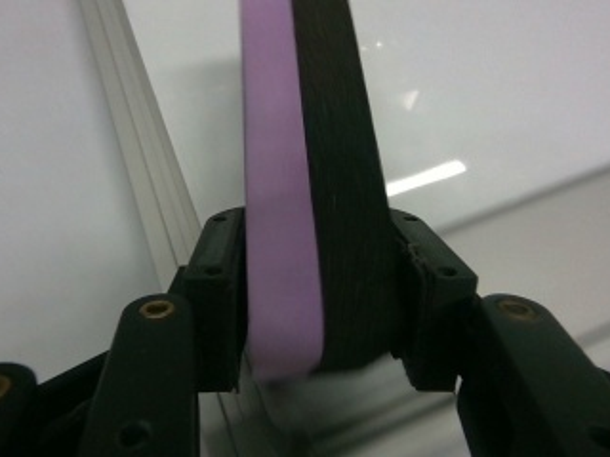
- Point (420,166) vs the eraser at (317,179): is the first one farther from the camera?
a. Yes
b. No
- a.
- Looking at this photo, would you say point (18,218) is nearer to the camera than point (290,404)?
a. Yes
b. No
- b.
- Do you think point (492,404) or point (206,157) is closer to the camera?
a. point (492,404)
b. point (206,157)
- a.
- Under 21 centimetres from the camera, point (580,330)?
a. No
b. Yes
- b.
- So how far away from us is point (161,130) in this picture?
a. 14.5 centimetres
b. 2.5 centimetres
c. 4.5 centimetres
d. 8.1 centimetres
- a.
